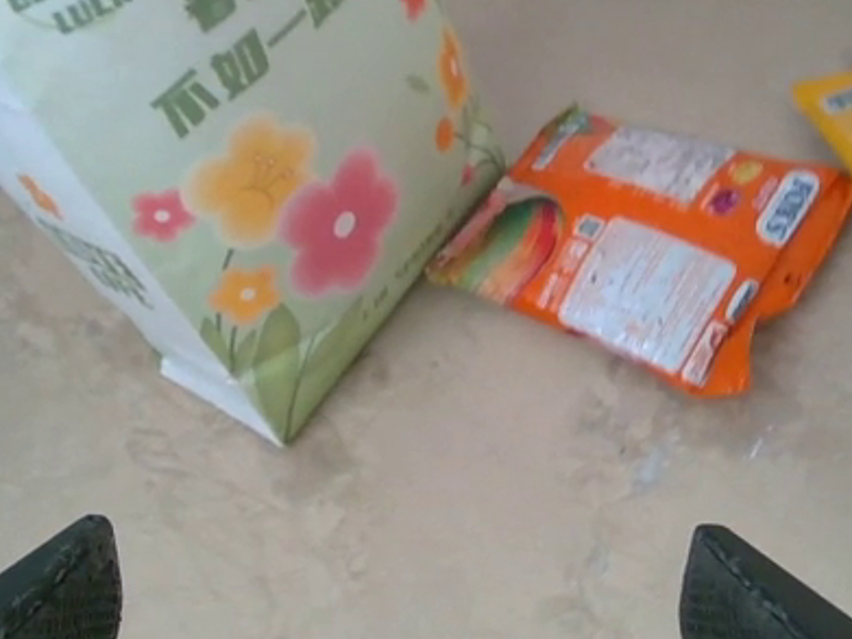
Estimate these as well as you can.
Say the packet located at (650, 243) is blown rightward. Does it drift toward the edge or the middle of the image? the edge
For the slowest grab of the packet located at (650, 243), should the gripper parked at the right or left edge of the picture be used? left
